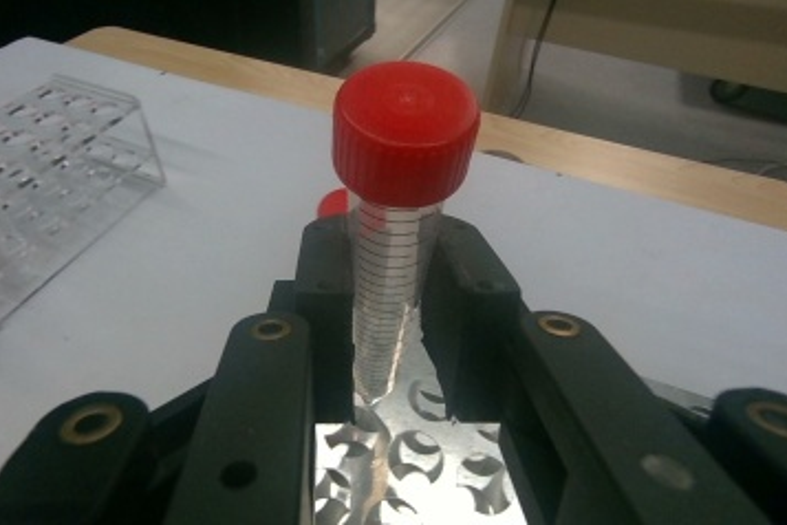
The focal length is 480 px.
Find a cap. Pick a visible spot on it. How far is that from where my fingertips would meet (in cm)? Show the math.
Where the fingertips would meet: at (389, 296), depth ≈ 11.2 cm
Cap: at (406, 109), depth ≈ 6.1 cm
Forward = object depth − fingertip depth = 6.1 − 11.2 = -5.1 cm
Right of the fingertips ≈ -0.2 cm
Down from the fingertips ≈ -2.8 cm
Distance = √(forward² + right² + down²) = √((-5.1)² + (-0.2)² + (-2.8)²) = 5.8 cm
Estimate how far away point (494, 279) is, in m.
0.078
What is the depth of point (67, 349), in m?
0.270
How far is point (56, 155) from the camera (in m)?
0.281
